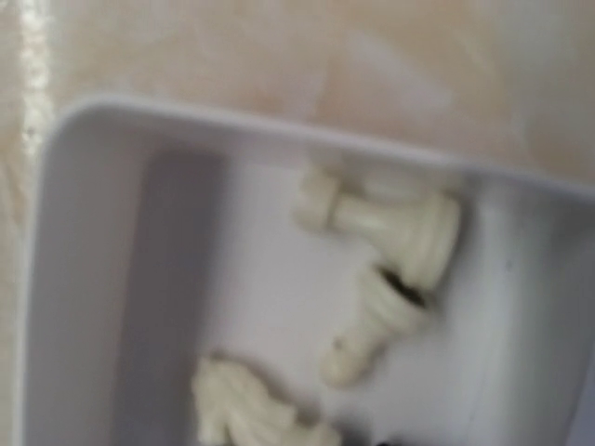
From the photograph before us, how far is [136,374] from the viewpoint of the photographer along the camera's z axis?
0.303 ft

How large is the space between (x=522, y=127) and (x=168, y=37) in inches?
2.96

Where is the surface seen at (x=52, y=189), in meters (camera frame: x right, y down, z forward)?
(-0.033, -0.005, 0.060)

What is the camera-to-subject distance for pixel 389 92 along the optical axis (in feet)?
0.30

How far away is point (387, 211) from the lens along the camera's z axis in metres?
0.08

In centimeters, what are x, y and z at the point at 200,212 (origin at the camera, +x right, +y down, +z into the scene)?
(-1.8, -0.2, 9.1)

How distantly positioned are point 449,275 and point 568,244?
27mm

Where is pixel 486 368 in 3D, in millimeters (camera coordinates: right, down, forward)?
(40, 30, 93)

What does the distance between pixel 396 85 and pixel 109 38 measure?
6.0 cm

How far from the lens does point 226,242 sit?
0.09 m

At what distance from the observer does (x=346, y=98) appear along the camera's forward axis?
0.09 meters

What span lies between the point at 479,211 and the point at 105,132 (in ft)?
0.23

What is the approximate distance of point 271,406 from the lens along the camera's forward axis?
91mm

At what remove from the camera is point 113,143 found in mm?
73

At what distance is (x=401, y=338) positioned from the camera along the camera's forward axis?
3.59 inches

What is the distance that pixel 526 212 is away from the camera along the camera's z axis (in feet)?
0.30

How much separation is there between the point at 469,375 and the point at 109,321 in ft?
0.24

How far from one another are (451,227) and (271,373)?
45 millimetres
